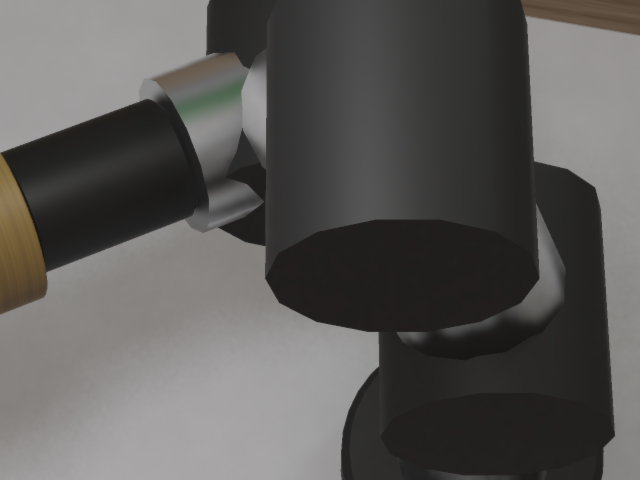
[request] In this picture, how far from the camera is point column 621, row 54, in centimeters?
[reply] 127.2 cm
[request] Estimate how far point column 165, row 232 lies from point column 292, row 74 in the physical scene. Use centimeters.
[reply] 39.8 cm
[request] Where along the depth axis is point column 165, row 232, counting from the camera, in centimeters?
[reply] 122.6 cm
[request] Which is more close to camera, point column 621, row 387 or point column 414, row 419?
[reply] point column 414, row 419
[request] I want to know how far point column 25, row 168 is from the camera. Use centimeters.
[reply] 102.2 cm
